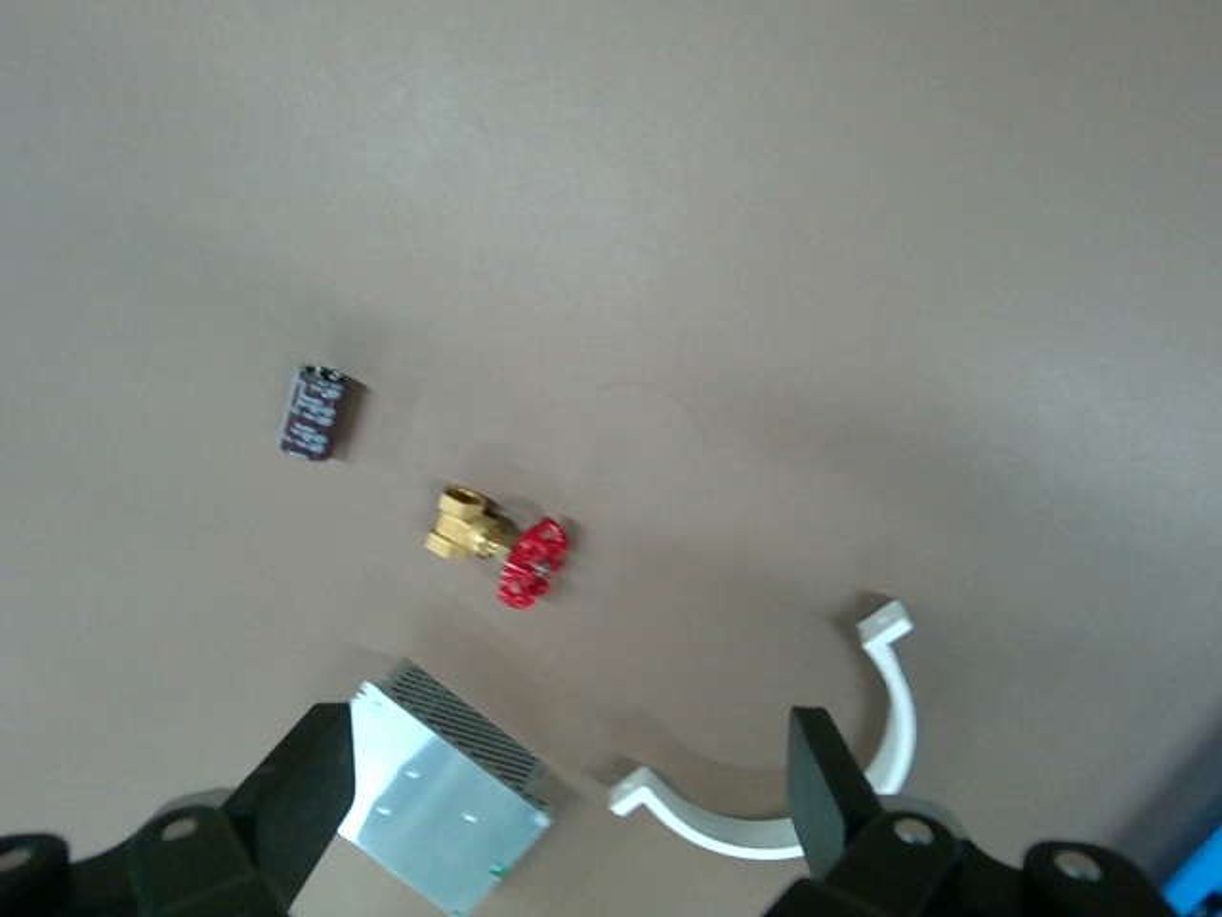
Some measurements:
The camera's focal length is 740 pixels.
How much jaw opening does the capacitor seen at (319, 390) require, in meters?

0.027

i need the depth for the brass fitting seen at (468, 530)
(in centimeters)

40.0

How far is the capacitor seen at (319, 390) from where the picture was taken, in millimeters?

393

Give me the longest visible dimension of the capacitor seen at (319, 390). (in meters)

0.050

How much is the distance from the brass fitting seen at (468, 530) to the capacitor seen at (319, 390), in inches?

4.3

